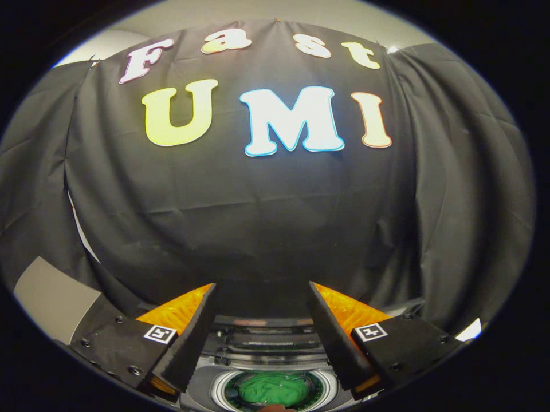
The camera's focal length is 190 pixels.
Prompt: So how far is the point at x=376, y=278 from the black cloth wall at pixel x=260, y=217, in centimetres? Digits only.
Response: 74.3

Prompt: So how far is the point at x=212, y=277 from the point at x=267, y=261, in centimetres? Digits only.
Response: 25.8

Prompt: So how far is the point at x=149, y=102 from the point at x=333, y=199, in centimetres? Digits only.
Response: 87.9

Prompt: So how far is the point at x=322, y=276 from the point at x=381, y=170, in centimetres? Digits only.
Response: 60.2

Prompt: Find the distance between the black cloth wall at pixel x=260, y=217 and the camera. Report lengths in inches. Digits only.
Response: 27.2

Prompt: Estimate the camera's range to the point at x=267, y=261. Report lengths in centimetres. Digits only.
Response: 73.4

